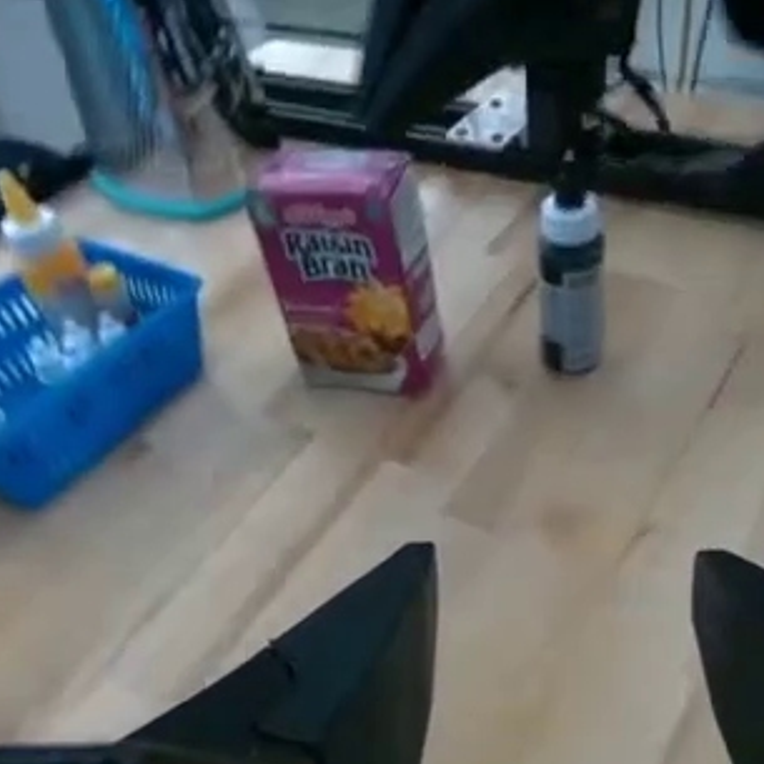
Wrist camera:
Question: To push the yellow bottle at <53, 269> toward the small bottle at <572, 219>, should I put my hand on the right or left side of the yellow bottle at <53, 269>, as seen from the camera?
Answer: left

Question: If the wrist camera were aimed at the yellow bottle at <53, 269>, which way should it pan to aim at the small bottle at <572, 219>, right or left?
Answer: right

